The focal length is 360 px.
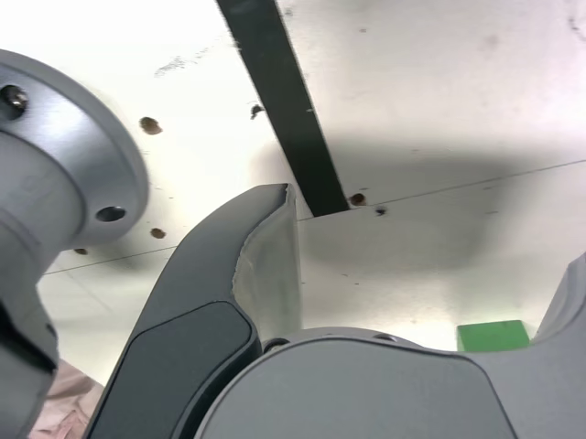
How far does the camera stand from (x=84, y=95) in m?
0.149

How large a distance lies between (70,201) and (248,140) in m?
0.083

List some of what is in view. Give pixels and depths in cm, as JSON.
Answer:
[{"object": "thin black tape strip", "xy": [285, 101], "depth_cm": 14.7}]

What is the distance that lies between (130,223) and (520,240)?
0.207 meters

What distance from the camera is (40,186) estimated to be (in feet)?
0.473

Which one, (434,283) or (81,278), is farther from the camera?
(81,278)

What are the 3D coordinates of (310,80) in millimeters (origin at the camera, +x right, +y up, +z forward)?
(8, 55, 141)

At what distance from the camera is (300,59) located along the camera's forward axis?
0.136 metres

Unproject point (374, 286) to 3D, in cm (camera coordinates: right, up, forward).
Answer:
(5.3, -4.2, 22.4)

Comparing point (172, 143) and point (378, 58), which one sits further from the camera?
point (172, 143)

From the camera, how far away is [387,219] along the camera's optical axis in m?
0.186

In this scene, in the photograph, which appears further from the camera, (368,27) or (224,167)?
(224,167)

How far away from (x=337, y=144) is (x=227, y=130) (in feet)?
0.161

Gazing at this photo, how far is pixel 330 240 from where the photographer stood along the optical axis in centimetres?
19.9

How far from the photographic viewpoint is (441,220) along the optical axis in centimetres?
18.4

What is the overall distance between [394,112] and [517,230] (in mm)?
97

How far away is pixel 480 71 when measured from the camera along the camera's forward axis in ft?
0.437

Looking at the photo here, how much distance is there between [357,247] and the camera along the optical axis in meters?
0.201
